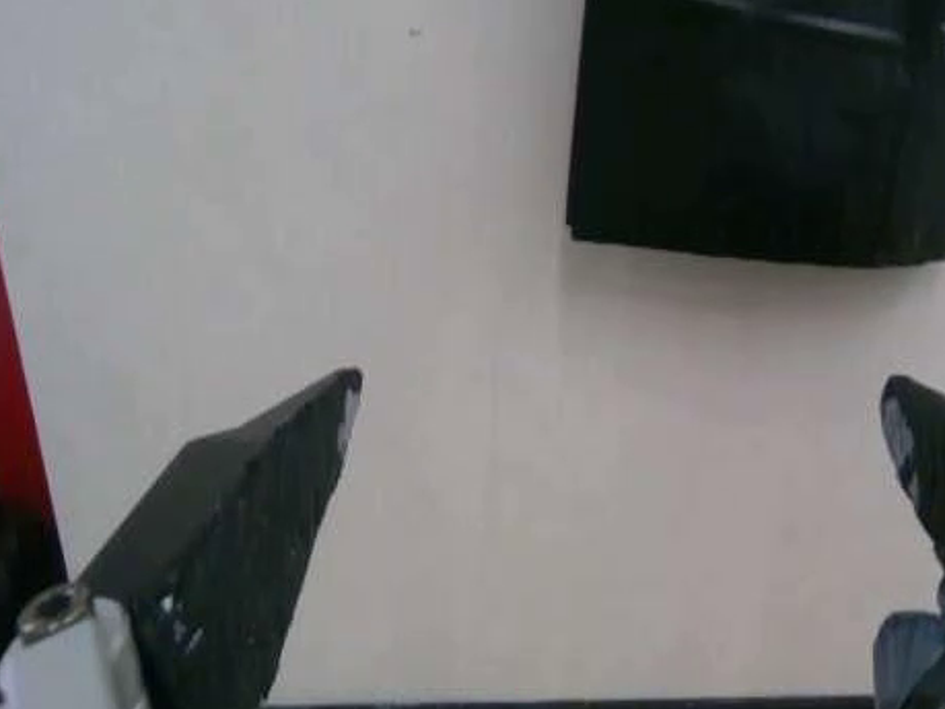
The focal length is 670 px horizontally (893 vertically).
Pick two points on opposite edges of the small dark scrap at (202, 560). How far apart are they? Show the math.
Actual size ~ 2.6 cm
Opposite edges: (116, 532), (297, 591)
Size in pixels = sqrt((297 - 116)**2 + (591 - 532)**2) = 190 px
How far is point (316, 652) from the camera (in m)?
0.595
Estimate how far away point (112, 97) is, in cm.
42.1
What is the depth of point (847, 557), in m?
0.633
